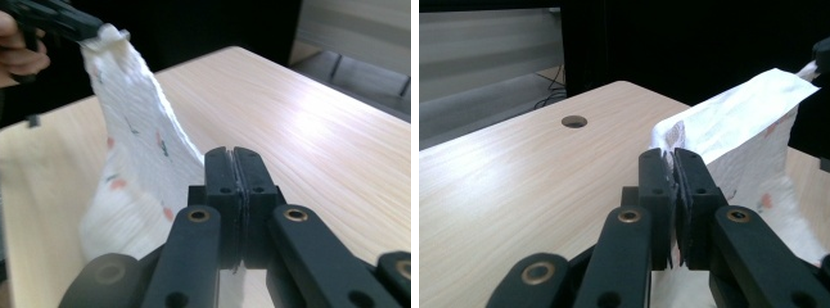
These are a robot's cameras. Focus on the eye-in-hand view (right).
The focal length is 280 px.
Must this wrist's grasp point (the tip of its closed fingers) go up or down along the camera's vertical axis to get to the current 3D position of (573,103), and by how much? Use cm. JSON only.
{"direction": "up", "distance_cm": 11.7}

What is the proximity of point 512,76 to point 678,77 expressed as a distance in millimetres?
941

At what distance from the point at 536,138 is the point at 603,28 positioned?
3.143ft

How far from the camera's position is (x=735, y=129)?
16.3 centimetres

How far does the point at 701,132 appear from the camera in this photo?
155 mm

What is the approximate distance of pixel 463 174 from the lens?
1.324 ft

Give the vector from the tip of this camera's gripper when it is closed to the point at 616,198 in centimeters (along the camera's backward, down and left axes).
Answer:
(-27.7, 5.4, 2.8)

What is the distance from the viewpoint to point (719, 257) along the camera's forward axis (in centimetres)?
7.0

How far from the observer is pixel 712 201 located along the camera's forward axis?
2.96 inches

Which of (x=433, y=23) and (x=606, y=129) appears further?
(x=433, y=23)

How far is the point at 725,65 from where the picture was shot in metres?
1.100

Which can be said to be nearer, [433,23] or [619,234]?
[619,234]

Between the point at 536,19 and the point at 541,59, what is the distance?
0.729 ft

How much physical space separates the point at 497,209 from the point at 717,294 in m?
0.342

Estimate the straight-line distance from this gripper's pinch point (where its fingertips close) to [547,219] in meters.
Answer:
0.274

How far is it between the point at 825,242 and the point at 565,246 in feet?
1.109

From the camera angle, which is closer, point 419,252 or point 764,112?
point 764,112

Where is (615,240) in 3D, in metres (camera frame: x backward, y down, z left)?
(-0.063, 0.019, 0.002)

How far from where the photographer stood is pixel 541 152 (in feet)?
1.512

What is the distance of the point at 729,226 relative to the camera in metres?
0.065

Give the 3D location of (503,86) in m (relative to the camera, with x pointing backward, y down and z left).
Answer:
(-1.799, -0.424, 0.761)

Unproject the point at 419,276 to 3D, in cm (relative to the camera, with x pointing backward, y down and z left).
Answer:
(-28.3, 12.0, 20.0)

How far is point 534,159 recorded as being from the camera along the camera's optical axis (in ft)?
1.454

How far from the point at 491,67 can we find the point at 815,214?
152.1 cm

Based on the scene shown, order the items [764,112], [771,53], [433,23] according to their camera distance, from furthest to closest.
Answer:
[433,23], [771,53], [764,112]

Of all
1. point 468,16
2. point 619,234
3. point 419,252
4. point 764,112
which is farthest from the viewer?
point 468,16

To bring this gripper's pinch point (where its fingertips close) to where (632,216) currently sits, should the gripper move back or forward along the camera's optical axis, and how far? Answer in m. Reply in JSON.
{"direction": "back", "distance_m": 0.040}
